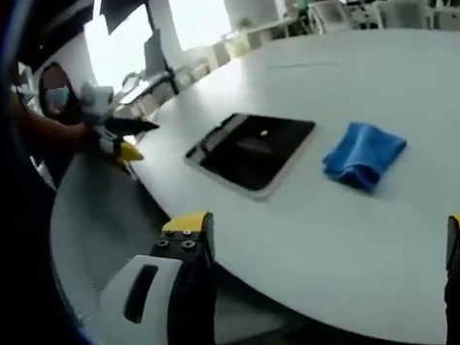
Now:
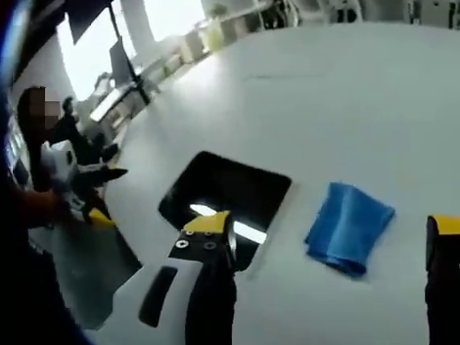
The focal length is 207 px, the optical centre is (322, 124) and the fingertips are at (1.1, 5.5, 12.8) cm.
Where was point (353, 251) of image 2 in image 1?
[369, 160]
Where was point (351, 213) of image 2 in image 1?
[367, 138]
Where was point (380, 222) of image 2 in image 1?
[393, 147]
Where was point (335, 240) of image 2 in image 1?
[352, 155]
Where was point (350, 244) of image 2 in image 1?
[366, 156]
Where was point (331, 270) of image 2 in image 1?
[347, 187]
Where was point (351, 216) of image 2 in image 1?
[367, 140]
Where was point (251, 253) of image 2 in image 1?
[271, 175]
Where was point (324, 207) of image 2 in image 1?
[342, 138]
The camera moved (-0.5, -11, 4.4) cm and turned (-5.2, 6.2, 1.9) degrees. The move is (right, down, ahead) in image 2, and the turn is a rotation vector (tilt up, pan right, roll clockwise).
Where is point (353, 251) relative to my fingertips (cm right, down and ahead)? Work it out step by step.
In image 1: (369, 160)
Lens distortion: too large to triangulate
Depth by eye ≈ 18.0 cm
Right of the camera ≈ 3.2 cm
Down from the camera ≈ 12.9 cm
Offset = (right, down, depth) − fingertips = (3.2, 12.9, 18.0) − (1.1, 5.5, 12.8) = (2.1, 7.4, 5.2) cm
Between the fingers? no
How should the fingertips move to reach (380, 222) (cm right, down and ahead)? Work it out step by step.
In image 1: (393, 147)
Lens distortion: too large to triangulate
Depth by eye ≈ 21.6 cm
Right of the camera ≈ 6.8 cm
Down from the camera ≈ 11.5 cm
Offset = (right, down, depth) − fingertips = (6.8, 11.5, 21.6) − (1.1, 5.5, 12.8) = (5.7, 6.0, 8.8) cm
Between the fingers? no
